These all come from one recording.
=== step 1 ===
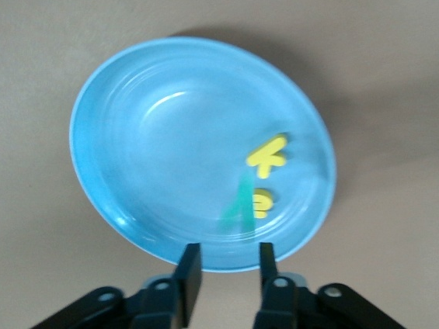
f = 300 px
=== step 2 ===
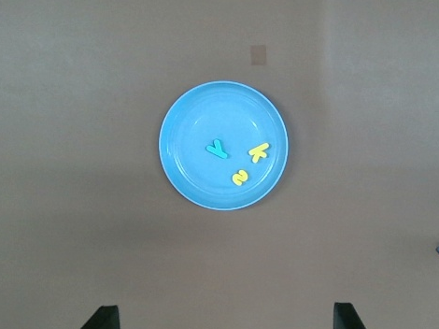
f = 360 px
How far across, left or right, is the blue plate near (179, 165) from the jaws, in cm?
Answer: Left 10.5 centimetres.
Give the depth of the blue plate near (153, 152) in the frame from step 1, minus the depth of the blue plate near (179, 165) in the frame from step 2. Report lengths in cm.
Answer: -33.4 centimetres.
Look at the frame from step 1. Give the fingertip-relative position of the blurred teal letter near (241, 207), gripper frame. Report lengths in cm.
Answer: Right 0.5 centimetres, then up 0.4 centimetres, then forward 8.7 centimetres.
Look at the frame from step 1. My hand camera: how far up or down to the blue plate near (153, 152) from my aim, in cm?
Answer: Up 5.1 centimetres.
